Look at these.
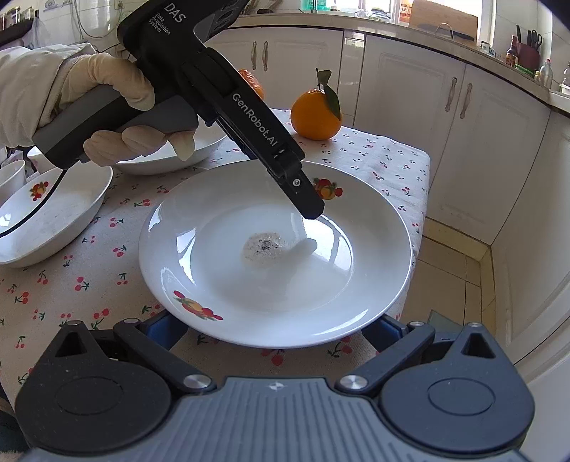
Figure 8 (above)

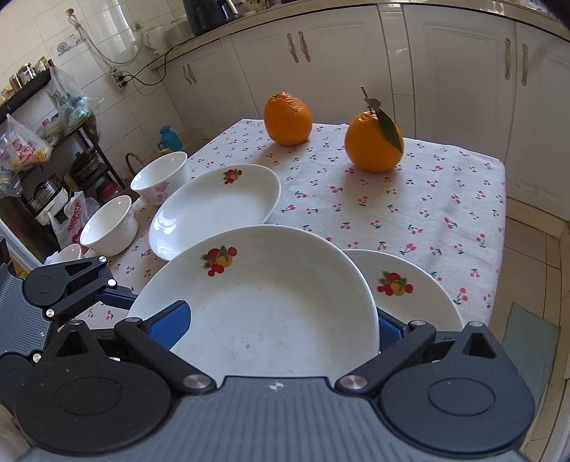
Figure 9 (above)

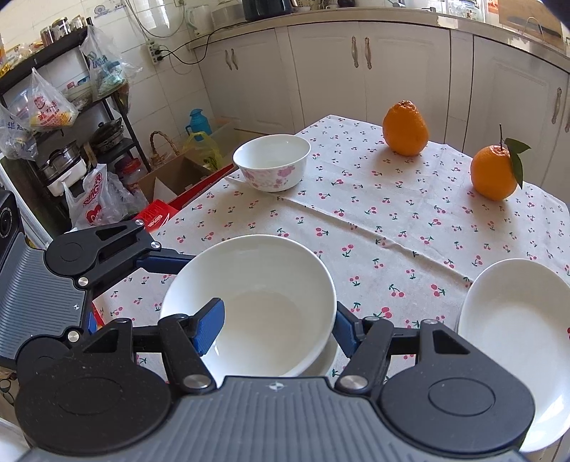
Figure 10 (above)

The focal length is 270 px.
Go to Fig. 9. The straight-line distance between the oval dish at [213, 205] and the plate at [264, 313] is 0.251m.
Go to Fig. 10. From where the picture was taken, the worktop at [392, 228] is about 0.299m away.
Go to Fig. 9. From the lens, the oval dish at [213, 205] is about 0.378m away.
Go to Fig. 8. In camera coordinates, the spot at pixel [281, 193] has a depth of 0.215m.
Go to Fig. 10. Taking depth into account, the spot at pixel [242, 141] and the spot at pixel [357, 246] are 1.666m apart.
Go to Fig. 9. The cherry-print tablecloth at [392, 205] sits 0.285m from the camera.
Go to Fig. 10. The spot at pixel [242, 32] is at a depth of 1.077m.
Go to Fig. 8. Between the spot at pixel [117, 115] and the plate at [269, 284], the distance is 0.150m.
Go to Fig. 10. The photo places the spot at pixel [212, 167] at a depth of 1.305m.
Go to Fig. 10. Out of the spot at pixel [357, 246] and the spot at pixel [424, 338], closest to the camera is the spot at pixel [424, 338].
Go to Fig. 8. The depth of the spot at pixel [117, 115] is 0.137m.
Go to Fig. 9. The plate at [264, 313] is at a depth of 0.163m.
